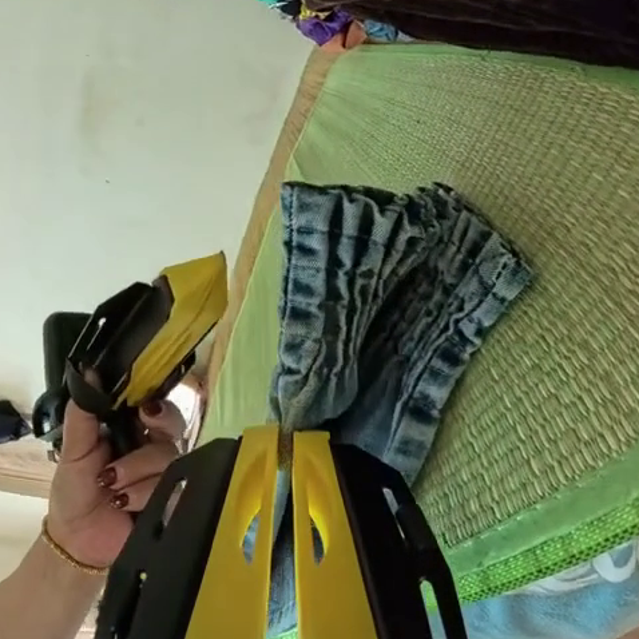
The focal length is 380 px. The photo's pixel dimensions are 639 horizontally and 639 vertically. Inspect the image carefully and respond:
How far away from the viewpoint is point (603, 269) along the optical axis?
0.322 ft

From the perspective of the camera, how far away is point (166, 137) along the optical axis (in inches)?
29.69

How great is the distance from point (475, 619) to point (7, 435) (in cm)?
156.8

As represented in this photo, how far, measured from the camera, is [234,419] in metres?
0.536

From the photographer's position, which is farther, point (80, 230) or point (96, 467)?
point (80, 230)

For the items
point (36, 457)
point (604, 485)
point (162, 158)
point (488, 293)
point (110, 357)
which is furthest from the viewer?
point (36, 457)

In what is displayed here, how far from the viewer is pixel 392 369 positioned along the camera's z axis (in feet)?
0.534

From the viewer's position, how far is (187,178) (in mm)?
818

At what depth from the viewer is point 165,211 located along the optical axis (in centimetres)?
85.2

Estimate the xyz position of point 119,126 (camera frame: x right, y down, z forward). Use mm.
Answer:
(-404, -443, 717)

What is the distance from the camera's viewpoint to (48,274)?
87.3 centimetres

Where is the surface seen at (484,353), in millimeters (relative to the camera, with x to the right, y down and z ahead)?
(63, 10, 138)

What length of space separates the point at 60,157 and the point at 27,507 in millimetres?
1989

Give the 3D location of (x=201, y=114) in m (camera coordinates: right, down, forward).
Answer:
(-0.231, -0.446, 0.741)

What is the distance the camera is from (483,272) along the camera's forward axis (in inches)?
5.25

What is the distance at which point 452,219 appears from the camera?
15.3cm

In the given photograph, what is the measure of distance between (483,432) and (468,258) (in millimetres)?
65

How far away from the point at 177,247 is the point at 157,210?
0.107m

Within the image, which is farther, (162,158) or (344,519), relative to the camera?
(162,158)

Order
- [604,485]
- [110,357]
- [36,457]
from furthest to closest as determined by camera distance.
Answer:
[36,457] > [110,357] > [604,485]

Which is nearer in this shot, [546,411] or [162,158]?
[546,411]

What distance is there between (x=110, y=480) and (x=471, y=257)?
8.37 inches

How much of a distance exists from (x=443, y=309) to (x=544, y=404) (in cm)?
5.8
